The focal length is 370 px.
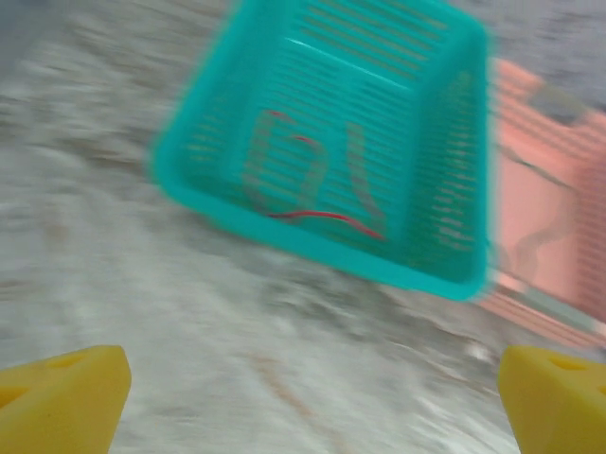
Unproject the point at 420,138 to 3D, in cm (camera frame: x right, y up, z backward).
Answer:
(13.5, 10.7, -44.4)

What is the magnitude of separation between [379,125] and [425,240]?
0.171 m

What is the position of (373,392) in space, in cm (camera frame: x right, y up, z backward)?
(5.8, -14.5, -32.5)

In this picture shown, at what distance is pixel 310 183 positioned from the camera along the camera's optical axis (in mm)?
390

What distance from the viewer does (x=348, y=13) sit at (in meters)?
0.439

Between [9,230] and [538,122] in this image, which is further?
[538,122]

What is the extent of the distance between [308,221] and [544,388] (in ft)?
0.985

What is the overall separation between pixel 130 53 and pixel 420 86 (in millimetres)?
350

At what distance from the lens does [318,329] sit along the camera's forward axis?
1.096 ft

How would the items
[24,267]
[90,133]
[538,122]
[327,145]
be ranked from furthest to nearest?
[538,122]
[327,145]
[90,133]
[24,267]

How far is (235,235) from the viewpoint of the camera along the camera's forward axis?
348 millimetres

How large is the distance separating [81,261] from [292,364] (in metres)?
0.194

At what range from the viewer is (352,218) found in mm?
386

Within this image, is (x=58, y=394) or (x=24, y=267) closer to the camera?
(x=58, y=394)

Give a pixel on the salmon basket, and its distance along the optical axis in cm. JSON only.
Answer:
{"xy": [559, 209], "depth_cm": 48.1}

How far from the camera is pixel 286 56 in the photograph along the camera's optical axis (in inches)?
17.99

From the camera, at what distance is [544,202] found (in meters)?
0.479

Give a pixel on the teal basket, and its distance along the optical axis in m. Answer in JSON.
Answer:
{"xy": [312, 241], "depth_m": 0.249}

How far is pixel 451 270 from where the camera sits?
1.000 feet
